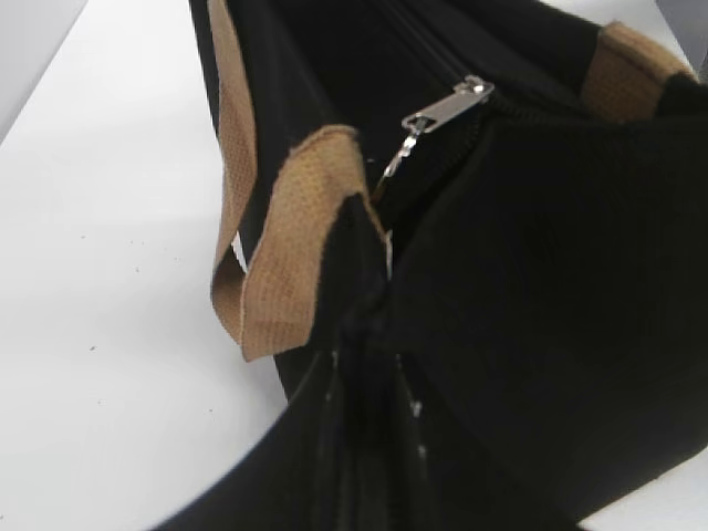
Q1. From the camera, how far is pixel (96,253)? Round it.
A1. 0.38 meters

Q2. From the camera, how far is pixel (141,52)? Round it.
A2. 0.54 meters

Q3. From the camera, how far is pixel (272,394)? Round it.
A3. 0.28 meters

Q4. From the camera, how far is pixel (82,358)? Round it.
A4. 0.32 meters

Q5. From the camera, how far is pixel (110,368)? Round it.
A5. 0.31 meters

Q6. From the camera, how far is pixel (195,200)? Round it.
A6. 0.39 meters

